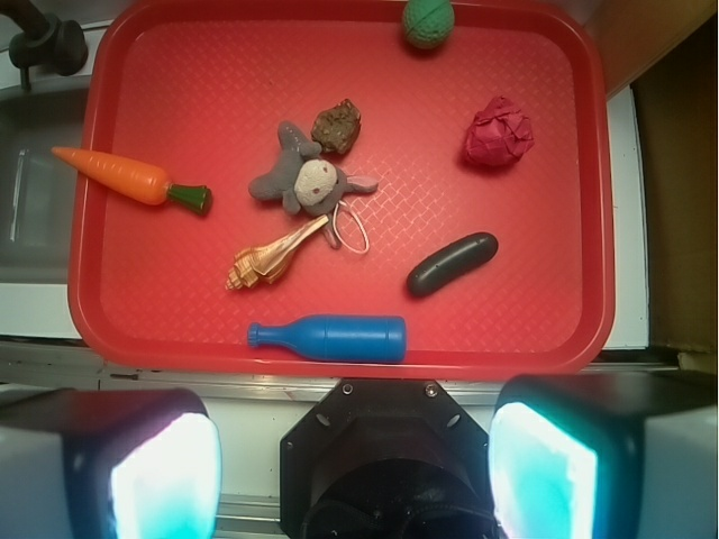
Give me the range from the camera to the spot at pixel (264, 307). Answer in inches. Around 10.8 inches
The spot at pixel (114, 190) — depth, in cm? Around 28.2 centimetres
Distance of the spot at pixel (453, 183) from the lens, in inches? Around 11.0 inches
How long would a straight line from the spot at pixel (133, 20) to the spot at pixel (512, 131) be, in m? Around 0.309 metres
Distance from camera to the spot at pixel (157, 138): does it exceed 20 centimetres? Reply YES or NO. YES
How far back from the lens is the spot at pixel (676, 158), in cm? Around 25.1 centimetres
